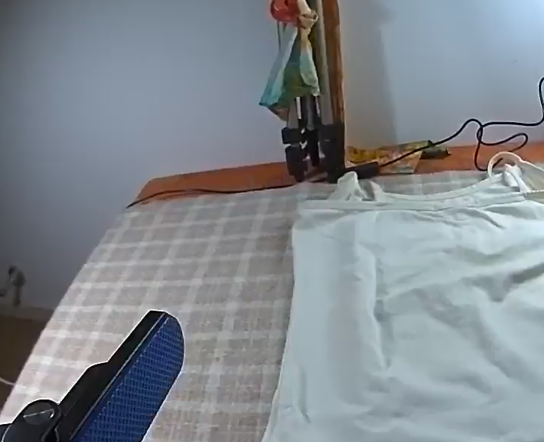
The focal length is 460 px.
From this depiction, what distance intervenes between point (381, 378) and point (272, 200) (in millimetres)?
315

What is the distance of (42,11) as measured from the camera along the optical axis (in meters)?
0.60

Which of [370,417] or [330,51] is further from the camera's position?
[330,51]

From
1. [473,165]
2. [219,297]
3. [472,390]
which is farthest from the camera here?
[473,165]

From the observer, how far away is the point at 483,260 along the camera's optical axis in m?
0.39

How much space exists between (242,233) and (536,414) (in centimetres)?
37.3

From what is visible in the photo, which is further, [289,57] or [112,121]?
[112,121]

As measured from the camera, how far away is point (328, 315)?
39.8cm

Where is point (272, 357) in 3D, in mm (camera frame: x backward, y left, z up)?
(-375, 3, -114)

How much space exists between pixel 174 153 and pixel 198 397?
1.391 feet

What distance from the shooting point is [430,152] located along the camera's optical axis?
59.8 centimetres

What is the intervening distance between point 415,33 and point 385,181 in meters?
0.20

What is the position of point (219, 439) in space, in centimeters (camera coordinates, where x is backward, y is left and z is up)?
(-31.7, 4.6, -16.3)

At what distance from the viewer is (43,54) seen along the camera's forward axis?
0.64 m

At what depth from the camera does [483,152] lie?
58.1 centimetres

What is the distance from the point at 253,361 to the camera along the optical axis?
14.81 inches

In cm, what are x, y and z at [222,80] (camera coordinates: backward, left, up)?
(-61.2, 7.3, 19.1)

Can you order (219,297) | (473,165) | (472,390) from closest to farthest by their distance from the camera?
(472,390) → (219,297) → (473,165)

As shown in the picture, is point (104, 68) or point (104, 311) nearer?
point (104, 311)

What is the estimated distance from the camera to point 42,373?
1.328 feet

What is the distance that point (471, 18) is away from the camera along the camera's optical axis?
506 mm

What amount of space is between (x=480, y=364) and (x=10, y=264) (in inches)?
38.50

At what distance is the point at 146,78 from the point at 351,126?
0.31 meters
